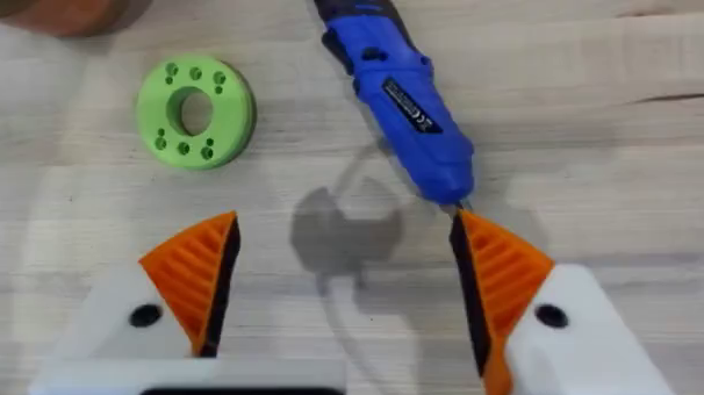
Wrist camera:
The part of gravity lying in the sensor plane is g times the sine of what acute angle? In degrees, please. 6
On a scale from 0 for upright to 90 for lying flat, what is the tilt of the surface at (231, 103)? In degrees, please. 87
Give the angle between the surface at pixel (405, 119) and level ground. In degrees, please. 15
